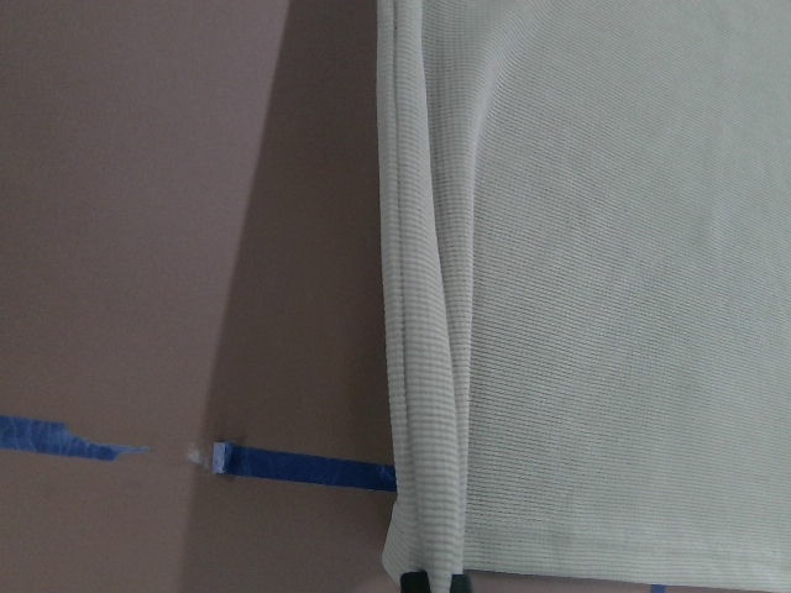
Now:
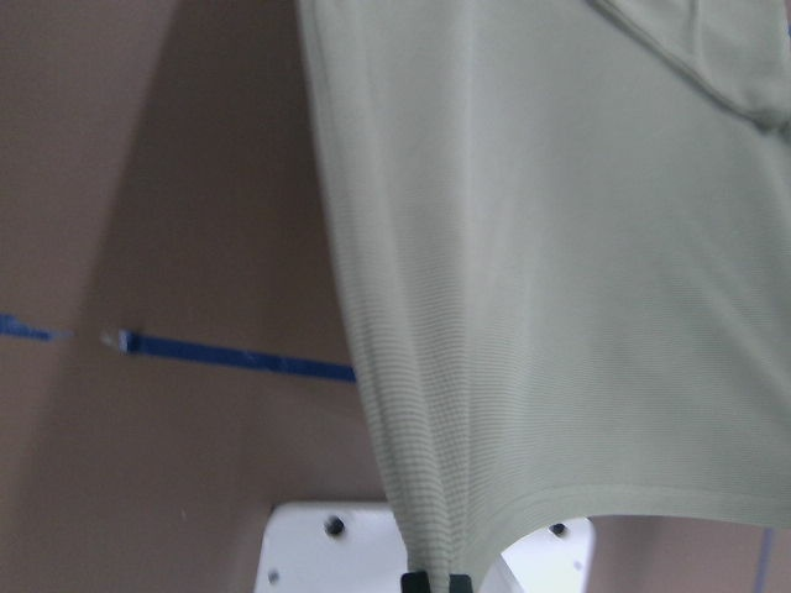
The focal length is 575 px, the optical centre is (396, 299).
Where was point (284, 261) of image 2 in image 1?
hidden
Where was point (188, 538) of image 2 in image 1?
out of view
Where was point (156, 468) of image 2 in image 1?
out of view
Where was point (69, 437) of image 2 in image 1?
out of view
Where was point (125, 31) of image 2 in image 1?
[234, 21]
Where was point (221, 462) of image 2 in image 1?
out of view
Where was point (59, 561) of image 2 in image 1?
out of view
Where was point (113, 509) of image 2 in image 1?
out of view
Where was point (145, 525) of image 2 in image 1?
out of view
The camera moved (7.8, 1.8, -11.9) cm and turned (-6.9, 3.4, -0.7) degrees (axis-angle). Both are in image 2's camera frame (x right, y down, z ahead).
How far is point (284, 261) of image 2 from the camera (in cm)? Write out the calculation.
Same point in image 1: hidden, so can't triangulate
Depth ≈ 36.3 cm
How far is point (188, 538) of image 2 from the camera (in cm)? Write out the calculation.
Same point in image 1: out of view, so can't triangulate
Depth ≈ 34.5 cm
